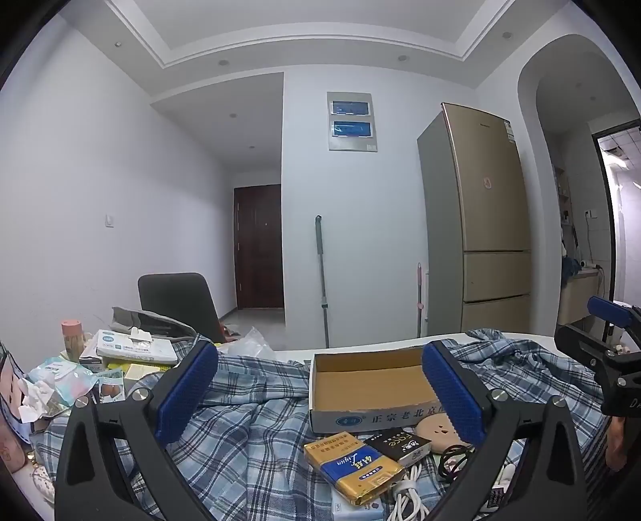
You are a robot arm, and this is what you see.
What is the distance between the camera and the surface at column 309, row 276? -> roughly 154.8 centimetres
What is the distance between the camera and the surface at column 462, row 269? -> roughly 108.4 centimetres
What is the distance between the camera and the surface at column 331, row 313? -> roughly 155.7 centimetres
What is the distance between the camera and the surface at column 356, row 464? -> roughly 16.7 centimetres
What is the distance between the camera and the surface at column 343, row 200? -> roughly 152.8 centimetres
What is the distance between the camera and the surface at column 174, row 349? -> roughly 44.2 centimetres
